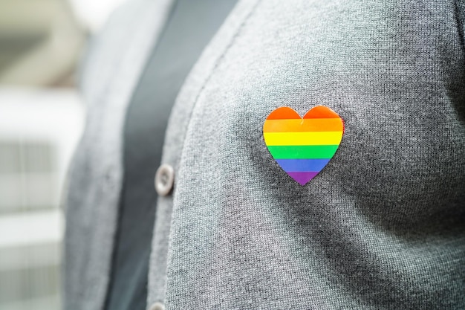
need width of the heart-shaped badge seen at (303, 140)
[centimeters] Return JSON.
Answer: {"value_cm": 4.5}
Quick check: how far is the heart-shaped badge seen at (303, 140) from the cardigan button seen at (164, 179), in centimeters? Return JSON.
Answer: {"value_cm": 9.6}
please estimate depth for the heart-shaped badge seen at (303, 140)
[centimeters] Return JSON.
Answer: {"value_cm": 39.3}
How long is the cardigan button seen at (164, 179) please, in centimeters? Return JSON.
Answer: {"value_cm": 2.0}
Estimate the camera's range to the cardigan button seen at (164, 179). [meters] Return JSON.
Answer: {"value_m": 0.430}
